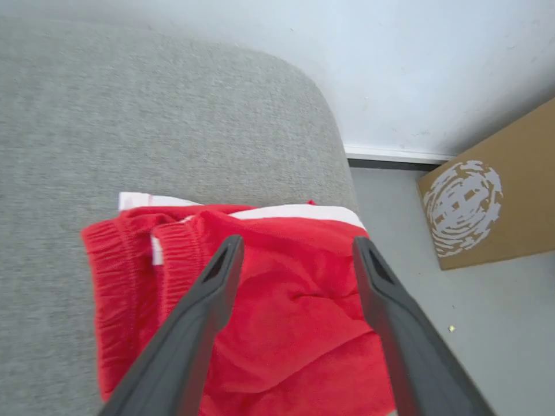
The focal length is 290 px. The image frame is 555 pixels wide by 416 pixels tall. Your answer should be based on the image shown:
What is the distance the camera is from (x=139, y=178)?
0.652 feet

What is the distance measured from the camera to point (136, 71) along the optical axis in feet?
0.777

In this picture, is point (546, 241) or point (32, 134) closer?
point (32, 134)

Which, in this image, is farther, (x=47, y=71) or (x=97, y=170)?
(x=47, y=71)

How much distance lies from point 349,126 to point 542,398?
80.1 centimetres

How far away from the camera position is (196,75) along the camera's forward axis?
0.837 feet

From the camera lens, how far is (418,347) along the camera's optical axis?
0.063 m

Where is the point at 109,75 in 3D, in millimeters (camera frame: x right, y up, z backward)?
(-131, 103, -228)

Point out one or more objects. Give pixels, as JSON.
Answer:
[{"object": "shorts", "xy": [293, 307]}]

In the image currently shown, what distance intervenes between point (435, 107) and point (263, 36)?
345mm

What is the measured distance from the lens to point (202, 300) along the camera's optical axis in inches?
3.07

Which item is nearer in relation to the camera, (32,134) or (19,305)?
(19,305)

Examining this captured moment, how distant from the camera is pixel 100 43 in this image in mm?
240

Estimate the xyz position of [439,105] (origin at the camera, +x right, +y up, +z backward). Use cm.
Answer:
(29.0, 18.5, -49.2)

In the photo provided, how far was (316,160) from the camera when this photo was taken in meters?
0.269

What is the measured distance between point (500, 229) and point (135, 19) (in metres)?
0.687

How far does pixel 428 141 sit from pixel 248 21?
481 millimetres

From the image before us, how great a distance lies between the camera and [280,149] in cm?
25.4
